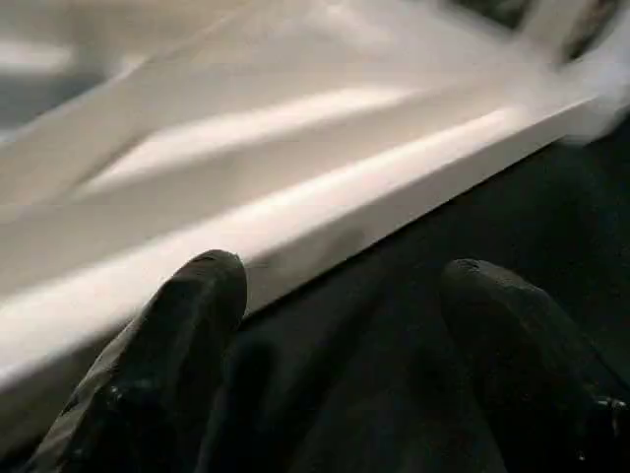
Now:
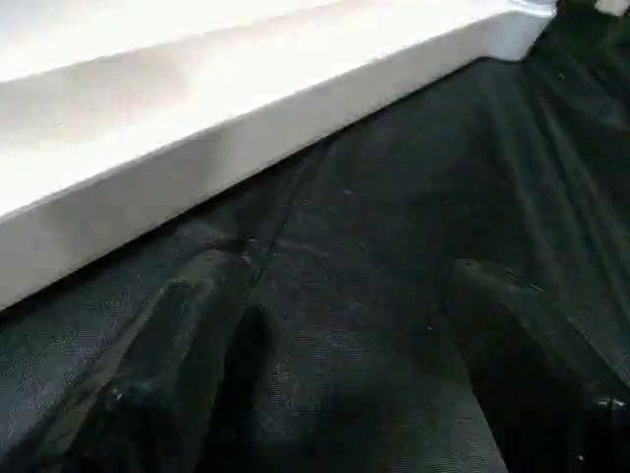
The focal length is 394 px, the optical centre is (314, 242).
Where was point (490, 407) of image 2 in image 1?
on the gripper
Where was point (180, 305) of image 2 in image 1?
on the gripper
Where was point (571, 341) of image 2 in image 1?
on the gripper
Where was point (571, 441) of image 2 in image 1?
on the gripper
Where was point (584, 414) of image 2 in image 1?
on the gripper
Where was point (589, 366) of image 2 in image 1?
on the gripper
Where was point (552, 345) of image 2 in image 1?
on the gripper
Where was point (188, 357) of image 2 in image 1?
on the gripper
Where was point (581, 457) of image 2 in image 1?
on the gripper
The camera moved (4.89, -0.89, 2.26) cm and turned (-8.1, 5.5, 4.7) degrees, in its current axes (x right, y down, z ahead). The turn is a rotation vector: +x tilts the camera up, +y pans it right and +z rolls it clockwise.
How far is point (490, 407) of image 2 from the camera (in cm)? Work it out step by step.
In image 1: it moves with the camera, so can't triangulate
Depth ≈ 8.0 cm
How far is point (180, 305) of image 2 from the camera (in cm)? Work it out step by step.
In image 1: it moves with the camera, so can't triangulate
Depth ≈ 7.2 cm
